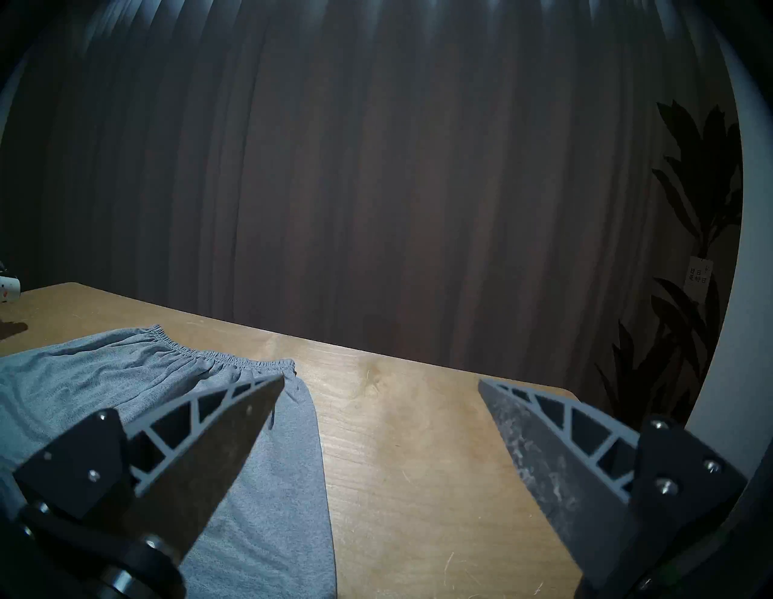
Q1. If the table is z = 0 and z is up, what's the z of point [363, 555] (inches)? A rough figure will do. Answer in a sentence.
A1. Point [363, 555] is 0 inches above the table.

